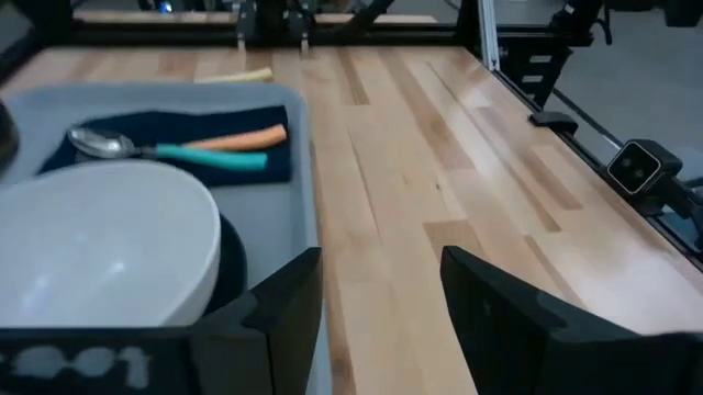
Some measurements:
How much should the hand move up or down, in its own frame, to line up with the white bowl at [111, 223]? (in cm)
down by 4.3 centimetres

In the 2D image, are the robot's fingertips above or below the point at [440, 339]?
above

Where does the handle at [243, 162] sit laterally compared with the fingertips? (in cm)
left by 12.2 centimetres

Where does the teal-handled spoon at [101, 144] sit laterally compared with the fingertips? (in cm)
left by 26.6 centimetres

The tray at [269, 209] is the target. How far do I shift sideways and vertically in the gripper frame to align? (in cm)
left by 9.0 centimetres / down by 6.4 centimetres

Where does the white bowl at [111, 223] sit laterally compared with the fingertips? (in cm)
left by 18.1 centimetres

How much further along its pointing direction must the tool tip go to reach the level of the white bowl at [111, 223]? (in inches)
~5.2 inches

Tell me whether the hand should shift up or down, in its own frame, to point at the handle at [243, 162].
down

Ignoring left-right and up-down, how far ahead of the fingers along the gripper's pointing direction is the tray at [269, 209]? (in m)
~0.215 metres

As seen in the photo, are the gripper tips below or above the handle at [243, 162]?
below

